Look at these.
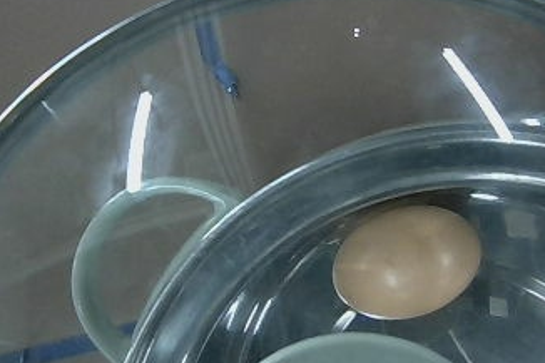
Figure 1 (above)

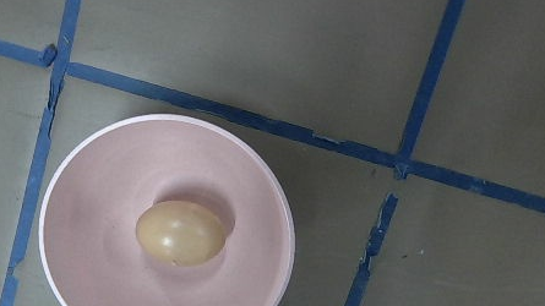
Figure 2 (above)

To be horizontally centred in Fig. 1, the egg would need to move left.
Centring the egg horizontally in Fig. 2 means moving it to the right.
